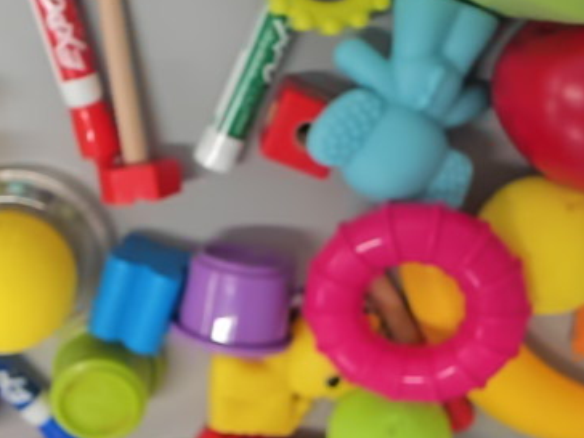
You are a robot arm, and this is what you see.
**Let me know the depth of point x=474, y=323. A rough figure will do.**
Estimated at 13 in.

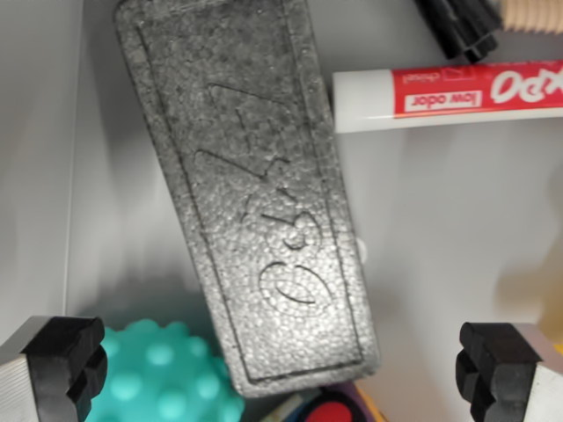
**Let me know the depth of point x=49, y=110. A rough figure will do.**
Estimated at 5 in.

